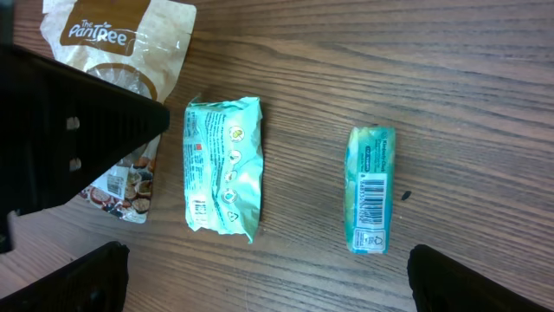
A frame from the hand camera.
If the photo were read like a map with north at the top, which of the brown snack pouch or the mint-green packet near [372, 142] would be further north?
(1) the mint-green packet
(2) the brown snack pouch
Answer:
2
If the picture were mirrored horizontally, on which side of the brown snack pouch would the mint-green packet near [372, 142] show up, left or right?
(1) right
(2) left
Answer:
2
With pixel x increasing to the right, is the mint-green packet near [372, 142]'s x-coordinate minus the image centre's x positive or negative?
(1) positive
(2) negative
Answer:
1
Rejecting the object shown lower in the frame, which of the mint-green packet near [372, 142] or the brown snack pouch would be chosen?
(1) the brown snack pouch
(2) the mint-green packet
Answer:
1
